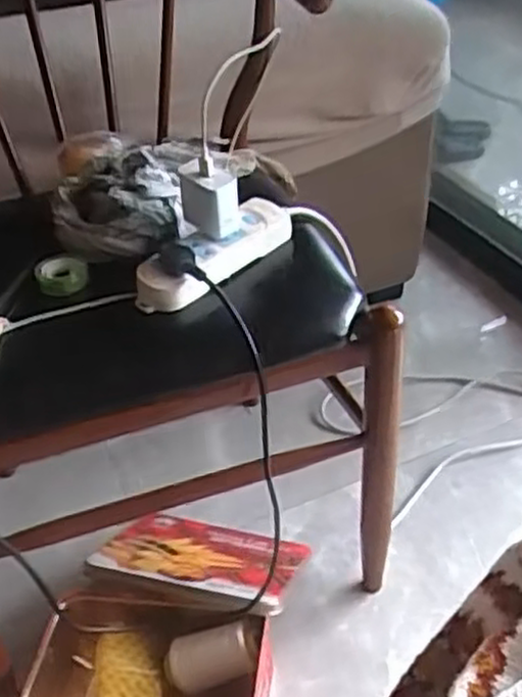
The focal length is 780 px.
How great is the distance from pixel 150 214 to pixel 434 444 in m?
0.586

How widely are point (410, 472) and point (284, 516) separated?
0.189 metres

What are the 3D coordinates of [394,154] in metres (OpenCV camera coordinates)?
(0.203, -0.294, 1.178)

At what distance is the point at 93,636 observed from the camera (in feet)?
2.869

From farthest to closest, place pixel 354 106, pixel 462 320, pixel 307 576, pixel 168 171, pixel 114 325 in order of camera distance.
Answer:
pixel 462 320 → pixel 354 106 → pixel 307 576 → pixel 168 171 → pixel 114 325

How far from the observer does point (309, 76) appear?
102.6 centimetres

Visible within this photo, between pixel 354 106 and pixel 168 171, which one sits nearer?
pixel 168 171

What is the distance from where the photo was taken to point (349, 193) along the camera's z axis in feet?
3.951

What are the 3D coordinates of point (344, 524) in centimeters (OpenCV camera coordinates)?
(11.4, 24.0, 105.9)

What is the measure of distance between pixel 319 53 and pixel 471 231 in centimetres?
81.6

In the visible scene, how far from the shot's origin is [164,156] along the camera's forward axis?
2.733 ft

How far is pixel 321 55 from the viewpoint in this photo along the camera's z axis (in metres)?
1.004

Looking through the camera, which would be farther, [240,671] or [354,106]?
[354,106]

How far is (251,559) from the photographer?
3.067 ft

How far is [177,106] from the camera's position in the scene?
0.989 metres

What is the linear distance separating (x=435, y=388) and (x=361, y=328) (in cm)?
54.8

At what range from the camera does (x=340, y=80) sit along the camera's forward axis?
3.438ft

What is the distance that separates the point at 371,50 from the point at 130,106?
1.081 feet

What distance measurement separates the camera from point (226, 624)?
2.786 ft

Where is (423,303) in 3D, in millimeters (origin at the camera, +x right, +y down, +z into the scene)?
(298, -84, 1426)

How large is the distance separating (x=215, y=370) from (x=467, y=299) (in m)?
0.896

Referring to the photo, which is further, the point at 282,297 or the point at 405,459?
the point at 405,459

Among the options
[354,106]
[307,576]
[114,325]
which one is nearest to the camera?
[114,325]
